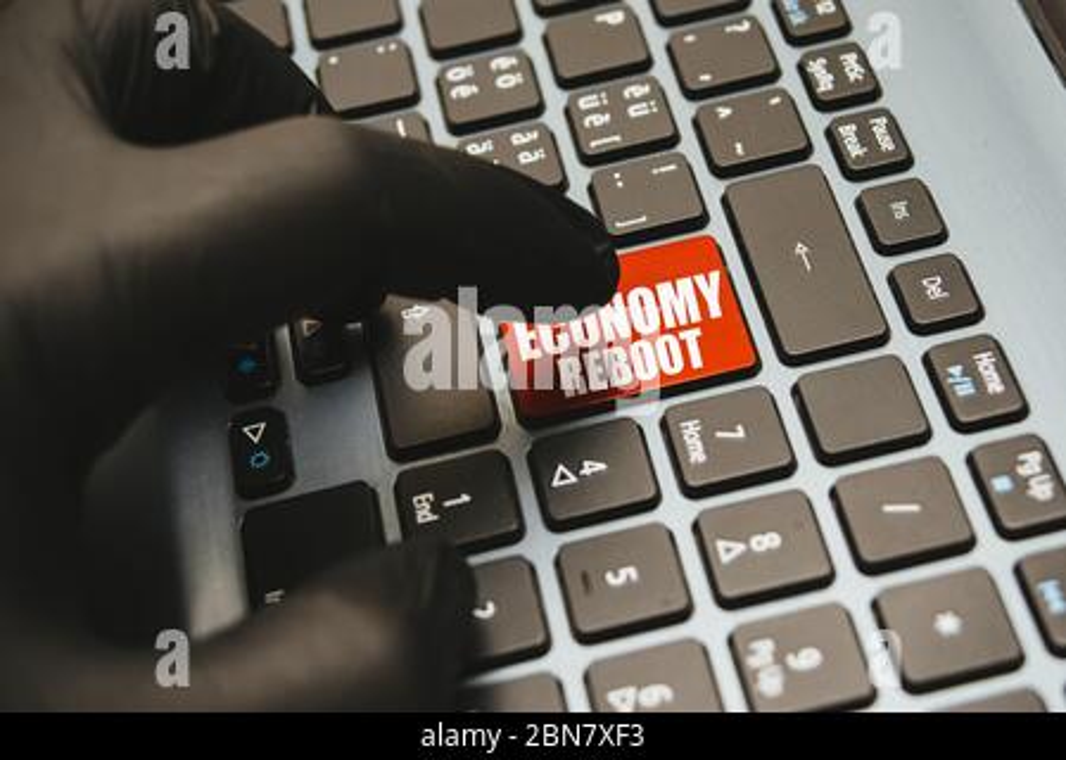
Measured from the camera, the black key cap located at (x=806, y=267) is 278 mm away.
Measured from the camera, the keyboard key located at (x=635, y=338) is 276 mm away.
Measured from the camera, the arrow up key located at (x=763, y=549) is 257 mm away.
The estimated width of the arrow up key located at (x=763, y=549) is 16 mm.
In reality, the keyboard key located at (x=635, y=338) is 19 mm wide.
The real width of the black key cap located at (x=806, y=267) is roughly 15 mm.
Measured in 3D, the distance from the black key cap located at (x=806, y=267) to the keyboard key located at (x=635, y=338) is 26 mm.
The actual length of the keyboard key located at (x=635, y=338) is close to 34 mm.
